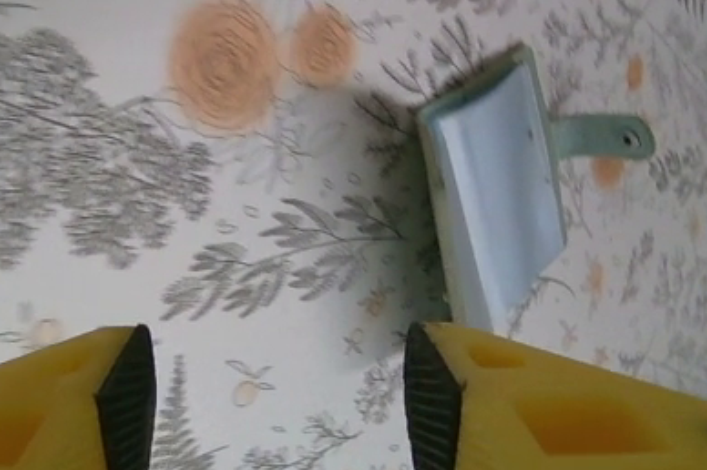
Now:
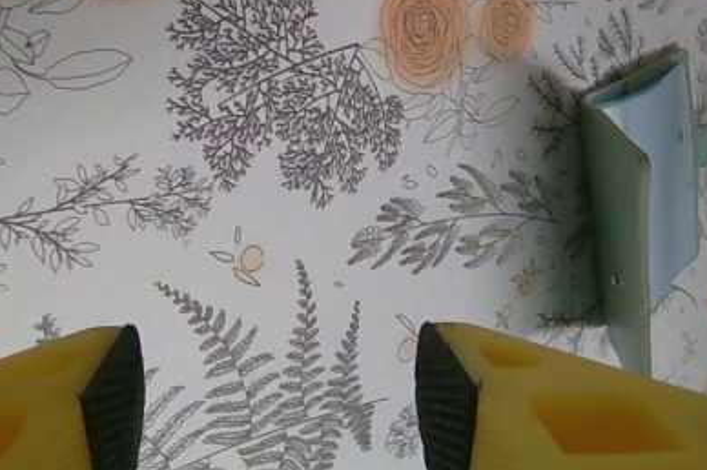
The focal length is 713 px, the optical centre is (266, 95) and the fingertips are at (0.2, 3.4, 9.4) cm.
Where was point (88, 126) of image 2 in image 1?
out of view
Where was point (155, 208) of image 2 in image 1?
out of view
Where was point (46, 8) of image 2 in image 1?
out of view
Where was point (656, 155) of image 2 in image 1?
[503, 158]
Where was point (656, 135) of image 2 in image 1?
[502, 138]
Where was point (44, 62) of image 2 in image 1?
out of view
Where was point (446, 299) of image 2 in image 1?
[284, 336]
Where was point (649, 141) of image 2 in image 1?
[493, 145]
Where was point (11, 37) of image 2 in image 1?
out of view
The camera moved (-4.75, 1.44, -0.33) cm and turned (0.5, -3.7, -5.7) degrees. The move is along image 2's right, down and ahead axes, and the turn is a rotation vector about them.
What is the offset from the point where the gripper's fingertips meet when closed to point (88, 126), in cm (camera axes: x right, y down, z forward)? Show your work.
In image 1: out of view, so can't triangulate
Depth by eye: about 16.1 cm
Right of the camera = (x - centre x) * depth / focal length = (88 - 266) * 16.1 / 713 = -4.0 cm
Down from the camera = (y - centre y) * depth / focal length = (126 - 95) * 16.1 / 713 = 0.7 cm
Offset = (right, down, depth) - fingertips = (-4.0, 0.7, 16.1) - (0.2, 3.4, 9.4) = (-4.2, -2.7, 6.7) cm
Between the fingers? no
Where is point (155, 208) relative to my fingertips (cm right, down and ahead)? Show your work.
In image 1: out of view, so can't triangulate
Depth by eye: about 17.2 cm
Right of the camera = (x - centre x) * depth / focal length = (155 - 266) * 17.2 / 713 = -2.7 cm
Down from the camera = (y - centre y) * depth / focal length = (208 - 95) * 17.2 / 713 = 2.7 cm
Offset = (right, down, depth) - fingertips = (-2.7, 2.7, 17.2) - (0.2, 3.4, 9.4) = (-2.9, -0.7, 7.8) cm
Between the fingers? no
